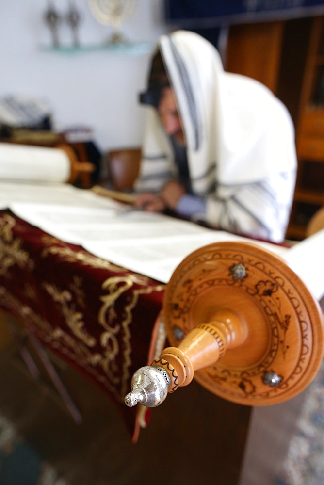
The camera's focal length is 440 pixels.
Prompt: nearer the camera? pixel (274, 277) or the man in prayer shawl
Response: pixel (274, 277)

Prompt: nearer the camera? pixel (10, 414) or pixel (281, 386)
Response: pixel (281, 386)

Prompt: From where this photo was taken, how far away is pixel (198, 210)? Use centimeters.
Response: 153

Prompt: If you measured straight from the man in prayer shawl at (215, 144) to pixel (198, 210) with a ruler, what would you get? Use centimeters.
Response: 24

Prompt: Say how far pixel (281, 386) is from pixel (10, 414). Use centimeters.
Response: 151

